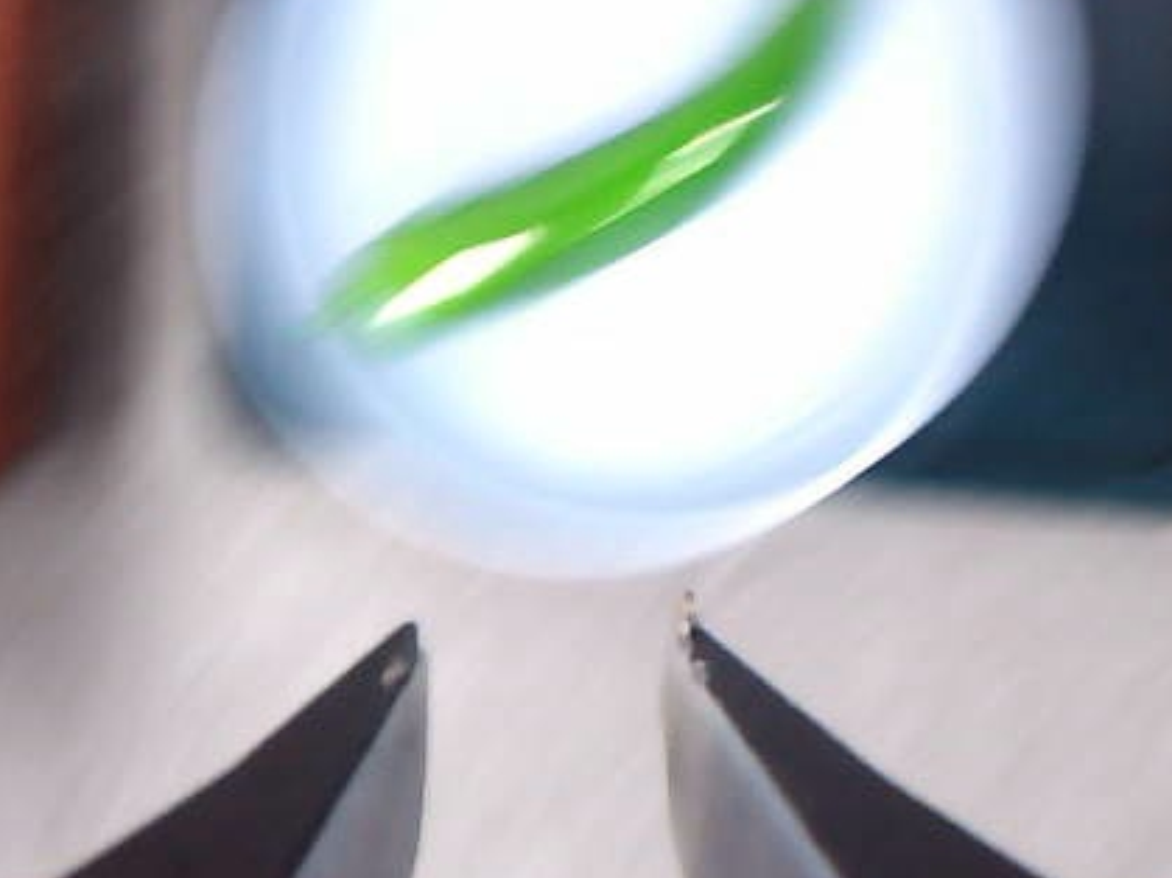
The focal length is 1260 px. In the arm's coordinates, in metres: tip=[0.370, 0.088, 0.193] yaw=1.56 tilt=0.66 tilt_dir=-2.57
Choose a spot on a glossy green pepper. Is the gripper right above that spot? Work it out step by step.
Glossy green pepper: pixel (535, 233)
Going straight down, the gripper lands at: (840, 644)
Offset right in the picture ≈ -0.061 m
Offset up in the picture ≈ 0.095 m
Picture right, in the arm's axes = (cos(yaw), sin(yaw)) = (cos(1.56), sin(1.56)) = (0.011, 1.000)
Picture up, in the arm's axes = (-sin(yaw), cos(yaw)) = (-1.000, 0.011)
Move = offset right × picture right + offset up × picture up = -0.061 × (0.011, 1.000) + 0.095 × (-1.000, 0.011) = (-0.096, -0.060) m
Target = tip + move = (0.370, 0.088) + (-0.096, -0.060) = (0.274, 0.028) m
Length of the move = √((-0.096)² + (-0.060)²) = 0.113 m
Lined up (within 0.02 m)? 0.113 ≥ 0.02, so no
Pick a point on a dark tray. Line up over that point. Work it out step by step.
Dark tray: pixel (1125, 390)
Going straight down, the gripper lands at: (840, 644)
Offset right in the picture ≈ 0.063 m
Offset up in the picture ≈ 0.055 m
Picture right, in the arm's axes = (cos(yaw), sin(yaw)) = (cos(1.56), sin(1.56)) = (0.011, 1.000)
Picture up, in the arm's axes = (-sin(yaw), cos(yaw)) = (-1.000, 0.011)
Move = offset right × picture right + offset up × picture up = 0.063 × (0.011, 1.000) + 0.055 × (-1.000, 0.011) = (-0.054, 0.064) m
Target = tip + move = (0.370, 0.088) + (-0.054, 0.064) = (0.316, 0.152) m
Length of the move = √((-0.054)² + 0.064²) = 0.084 m
Lined up already (within 0.02 m)? 0.084 ≥ 0.02, so no
